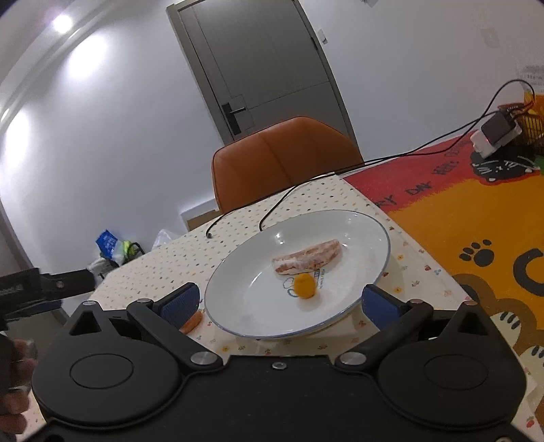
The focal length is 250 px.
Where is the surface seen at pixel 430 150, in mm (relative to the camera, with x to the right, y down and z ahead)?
(346, -171, 490)

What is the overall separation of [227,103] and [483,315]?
1.78 meters

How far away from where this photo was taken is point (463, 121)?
63.5 centimetres

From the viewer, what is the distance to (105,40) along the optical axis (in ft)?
4.03

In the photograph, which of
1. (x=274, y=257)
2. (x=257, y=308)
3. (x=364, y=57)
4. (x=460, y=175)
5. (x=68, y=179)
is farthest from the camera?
(x=68, y=179)

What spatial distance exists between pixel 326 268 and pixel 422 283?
11.4 cm

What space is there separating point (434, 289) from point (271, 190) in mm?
603

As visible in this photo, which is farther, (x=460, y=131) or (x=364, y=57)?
(x=364, y=57)

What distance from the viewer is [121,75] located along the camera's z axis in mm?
1376

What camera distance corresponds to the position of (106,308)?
420 mm

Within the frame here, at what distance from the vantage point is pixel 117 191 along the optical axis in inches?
67.04

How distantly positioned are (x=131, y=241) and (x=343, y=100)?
1.99 m

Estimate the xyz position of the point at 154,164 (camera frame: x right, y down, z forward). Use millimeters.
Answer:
(-919, -443, 1671)

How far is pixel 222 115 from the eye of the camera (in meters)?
1.60

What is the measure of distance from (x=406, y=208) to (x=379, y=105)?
1100 millimetres

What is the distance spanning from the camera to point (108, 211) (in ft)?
5.74

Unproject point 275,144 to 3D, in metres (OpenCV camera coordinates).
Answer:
(-0.013, -0.257, 0.781)

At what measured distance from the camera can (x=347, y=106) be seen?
1.60 m

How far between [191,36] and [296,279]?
1.87 m

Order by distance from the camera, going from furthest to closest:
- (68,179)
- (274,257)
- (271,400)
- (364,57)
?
(68,179) > (364,57) > (274,257) > (271,400)

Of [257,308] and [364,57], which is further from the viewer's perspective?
[364,57]

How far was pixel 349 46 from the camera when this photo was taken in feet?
3.62

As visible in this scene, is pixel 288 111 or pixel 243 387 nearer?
pixel 243 387
